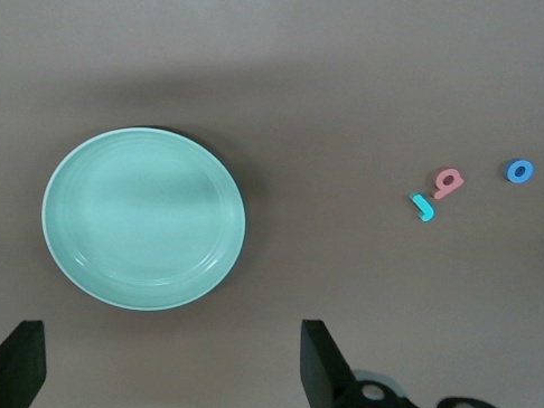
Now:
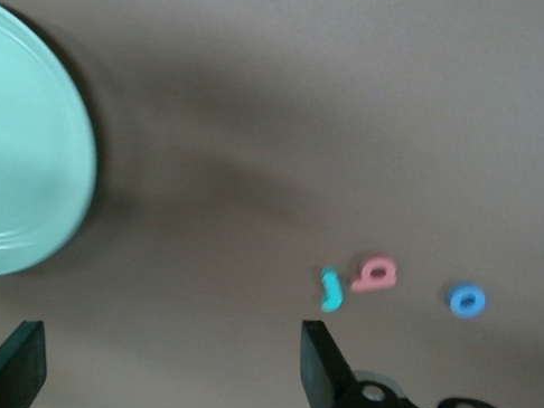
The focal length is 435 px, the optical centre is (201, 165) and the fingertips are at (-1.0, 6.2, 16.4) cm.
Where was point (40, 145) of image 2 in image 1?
[198, 200]
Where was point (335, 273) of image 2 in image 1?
[419, 194]
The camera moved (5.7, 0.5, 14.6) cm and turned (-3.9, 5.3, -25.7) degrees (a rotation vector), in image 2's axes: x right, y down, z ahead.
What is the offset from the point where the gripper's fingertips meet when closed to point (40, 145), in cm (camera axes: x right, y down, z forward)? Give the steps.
Same point in image 1: (198, 200)
Lens distortion: small
With the camera's turn undone = (198, 200) rotated by (3.9, -5.3, 25.7) degrees = (151, 158)
Shift in x = 151 - 40 = 111 px
Pixels from centre = 151 - 201 = -50 px
Depth = (focal length * move right - pixels from centre * move ahead) / shift = (435 * 5.7 - (-50) * 14.6) / 111 = (2479.5 - (-730)) / 111 = 3209.5 / 111 = 28.9 cm
Right of the camera = (x - centre x) * depth / focal length = (40 - 201) * 28.9 / 435 = -10.7 cm
Down from the camera = (y - centre y) * depth / focal length = (145 - 165) * 28.9 / 435 = -1.3 cm
Offset = (right, down, depth) - fingertips = (-10.7, -1.3, 28.9) - (-1.0, 6.2, 16.4) = (-9.7, -7.5, 12.5) cm
Between the fingers? no
